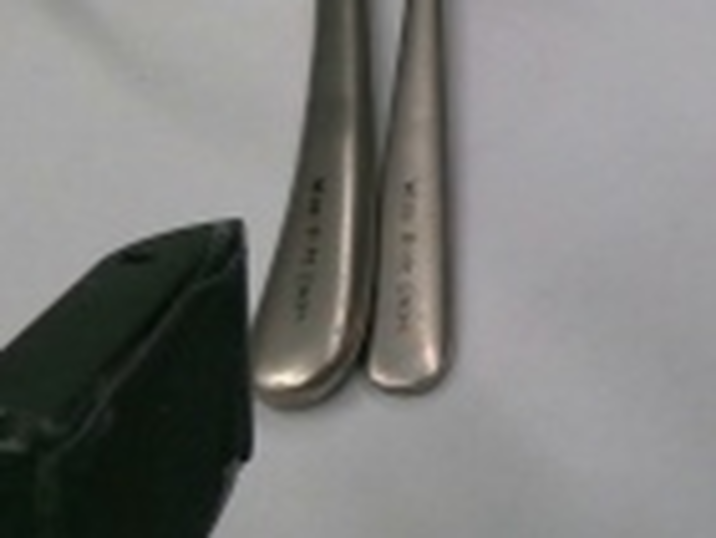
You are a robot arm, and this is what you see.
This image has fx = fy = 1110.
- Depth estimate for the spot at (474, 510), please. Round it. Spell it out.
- fifteen centimetres
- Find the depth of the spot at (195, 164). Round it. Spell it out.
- twenty centimetres
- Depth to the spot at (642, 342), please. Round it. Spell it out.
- sixteen centimetres
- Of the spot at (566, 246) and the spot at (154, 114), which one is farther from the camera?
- the spot at (154, 114)
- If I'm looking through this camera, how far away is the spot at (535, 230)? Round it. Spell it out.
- eighteen centimetres
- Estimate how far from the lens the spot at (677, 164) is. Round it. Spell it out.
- eighteen centimetres
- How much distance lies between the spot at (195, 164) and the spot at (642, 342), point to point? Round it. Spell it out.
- nine centimetres
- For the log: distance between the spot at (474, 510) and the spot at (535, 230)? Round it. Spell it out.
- five centimetres
